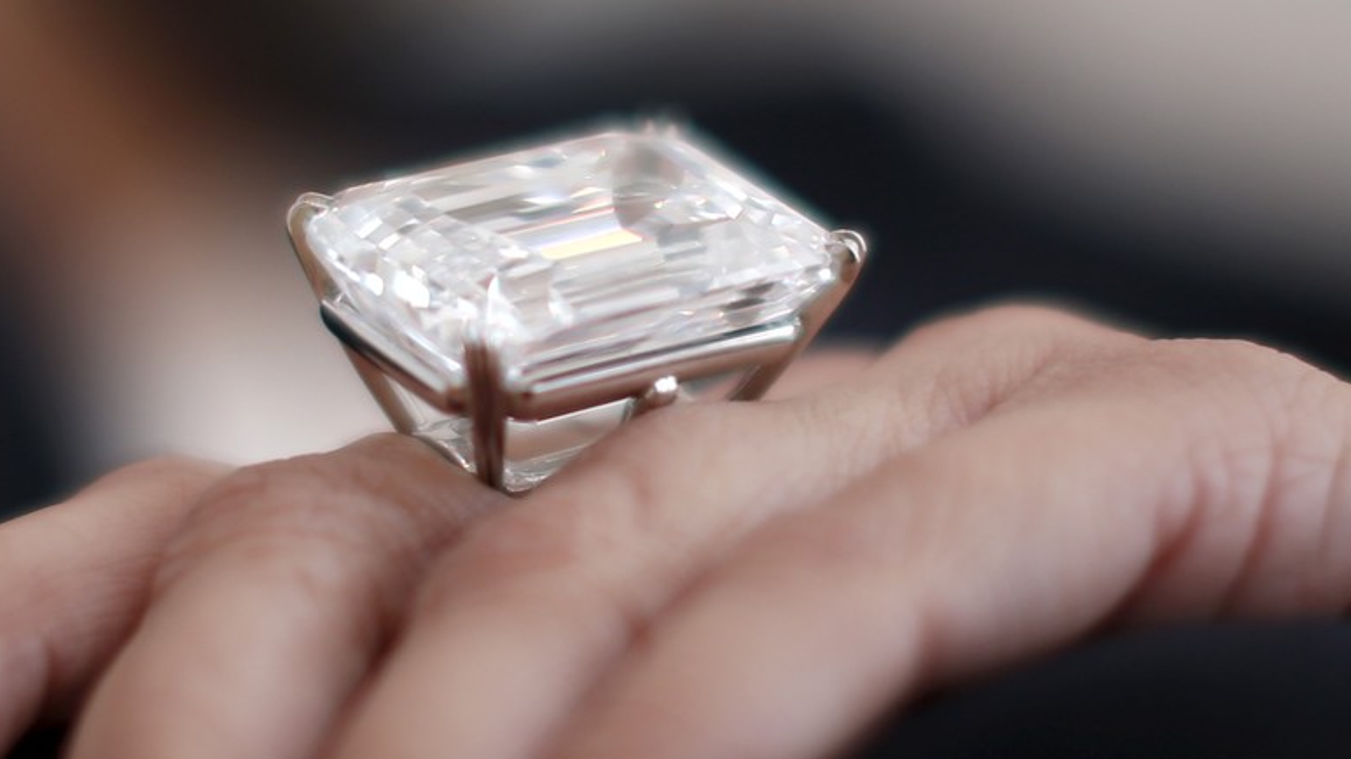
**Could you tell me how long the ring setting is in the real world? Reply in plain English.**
The estimated length of the ring setting is 3.0 cm.

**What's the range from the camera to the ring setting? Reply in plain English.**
In camera coordinates, the ring setting has a depth of 13.5 cm.

